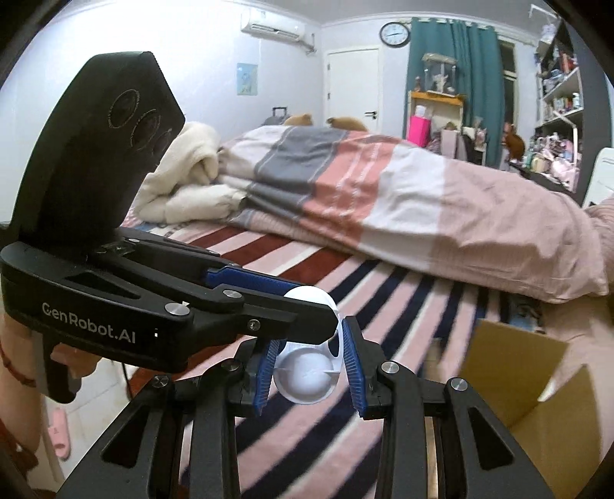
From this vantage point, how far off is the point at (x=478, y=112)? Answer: 5 feet
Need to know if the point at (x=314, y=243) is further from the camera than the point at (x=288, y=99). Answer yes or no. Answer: no
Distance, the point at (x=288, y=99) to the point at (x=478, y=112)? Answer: 8 feet
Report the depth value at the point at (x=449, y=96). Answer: 6 feet
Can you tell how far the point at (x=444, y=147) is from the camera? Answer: 6 feet
